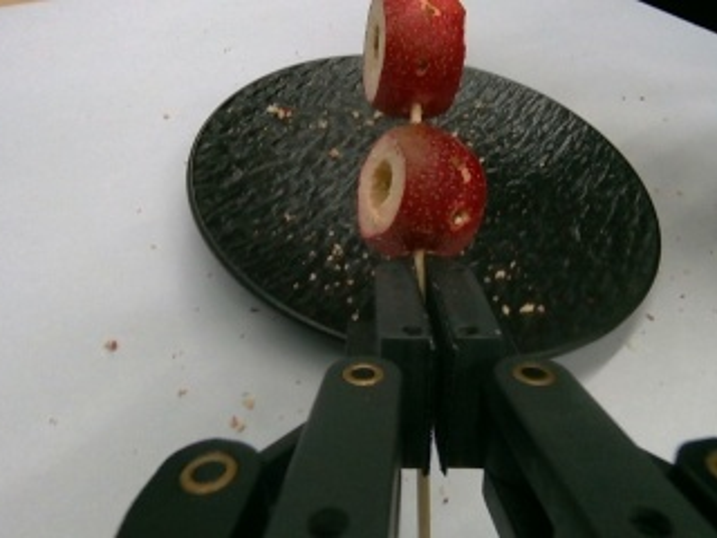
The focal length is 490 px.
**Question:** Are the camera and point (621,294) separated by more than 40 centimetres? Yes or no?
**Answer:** No.

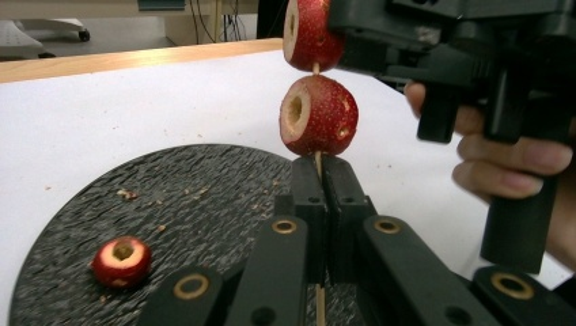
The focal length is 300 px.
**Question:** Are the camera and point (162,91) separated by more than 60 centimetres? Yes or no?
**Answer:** No.

